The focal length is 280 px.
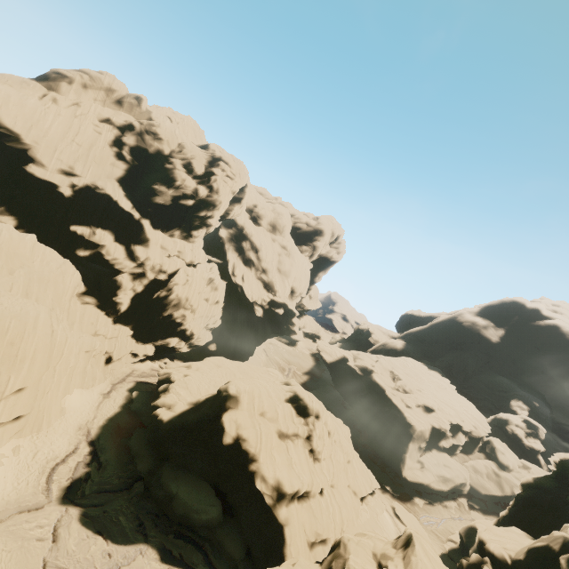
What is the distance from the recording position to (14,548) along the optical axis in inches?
704

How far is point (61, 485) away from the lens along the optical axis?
74.5 ft

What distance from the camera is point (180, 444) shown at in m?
27.5

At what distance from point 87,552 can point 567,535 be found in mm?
32062

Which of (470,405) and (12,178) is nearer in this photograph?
(12,178)

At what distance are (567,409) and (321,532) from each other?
249 ft

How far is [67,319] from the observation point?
34688 mm

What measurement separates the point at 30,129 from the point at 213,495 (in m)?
47.7

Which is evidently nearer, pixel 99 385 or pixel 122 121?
pixel 99 385

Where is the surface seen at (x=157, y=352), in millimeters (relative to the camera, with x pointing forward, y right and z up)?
(49406, -22001, -11811)

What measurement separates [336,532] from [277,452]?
31.6 feet

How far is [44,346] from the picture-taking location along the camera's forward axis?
24953mm

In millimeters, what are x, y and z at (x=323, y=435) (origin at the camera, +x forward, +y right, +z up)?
(29359, 3991, -15551)

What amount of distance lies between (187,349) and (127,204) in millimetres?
27435

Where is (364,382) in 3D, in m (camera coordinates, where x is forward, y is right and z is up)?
(59.81, 16.92, -20.65)

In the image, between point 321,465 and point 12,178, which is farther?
point 12,178

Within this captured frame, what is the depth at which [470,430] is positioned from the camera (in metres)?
52.7

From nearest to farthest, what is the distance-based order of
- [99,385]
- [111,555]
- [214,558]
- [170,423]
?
[111,555] < [214,558] < [170,423] < [99,385]

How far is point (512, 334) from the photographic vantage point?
79188 millimetres

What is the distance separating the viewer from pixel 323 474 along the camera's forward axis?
2823cm

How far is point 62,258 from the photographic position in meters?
38.0

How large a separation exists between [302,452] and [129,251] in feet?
119

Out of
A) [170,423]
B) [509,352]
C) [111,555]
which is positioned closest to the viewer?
[111,555]
